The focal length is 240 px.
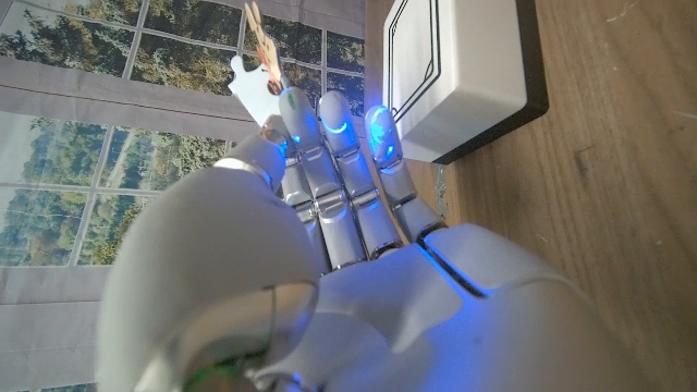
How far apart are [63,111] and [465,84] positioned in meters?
0.63

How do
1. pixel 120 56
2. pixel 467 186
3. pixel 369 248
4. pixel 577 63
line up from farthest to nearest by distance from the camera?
pixel 120 56
pixel 467 186
pixel 577 63
pixel 369 248

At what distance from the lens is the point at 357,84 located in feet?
2.04

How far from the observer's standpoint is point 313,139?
11.5 cm

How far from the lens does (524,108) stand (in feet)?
0.57

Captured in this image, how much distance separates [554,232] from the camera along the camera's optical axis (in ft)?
0.54

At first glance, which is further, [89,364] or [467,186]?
[89,364]

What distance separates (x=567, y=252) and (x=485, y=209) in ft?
0.23

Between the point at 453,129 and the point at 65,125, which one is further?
the point at 65,125

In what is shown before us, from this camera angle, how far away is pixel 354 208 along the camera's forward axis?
0.12m

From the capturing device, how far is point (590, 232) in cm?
14.6

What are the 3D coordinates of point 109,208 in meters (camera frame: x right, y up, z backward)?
(-0.388, -0.011, -0.404)

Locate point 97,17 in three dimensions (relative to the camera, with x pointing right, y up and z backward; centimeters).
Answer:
(-49.0, 33.7, -48.8)

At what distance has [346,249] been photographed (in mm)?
115

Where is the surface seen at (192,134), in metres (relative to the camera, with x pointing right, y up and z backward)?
(-0.294, 0.120, -0.476)

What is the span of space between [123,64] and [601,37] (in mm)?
690

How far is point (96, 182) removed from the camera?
1.344 ft

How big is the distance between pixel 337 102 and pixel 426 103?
106 mm

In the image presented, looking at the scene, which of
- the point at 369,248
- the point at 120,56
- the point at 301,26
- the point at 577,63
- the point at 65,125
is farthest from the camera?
the point at 301,26

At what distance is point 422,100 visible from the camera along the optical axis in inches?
7.58

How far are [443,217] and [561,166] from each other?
0.12 meters

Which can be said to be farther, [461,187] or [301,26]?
[301,26]

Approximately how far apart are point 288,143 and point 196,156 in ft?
1.44
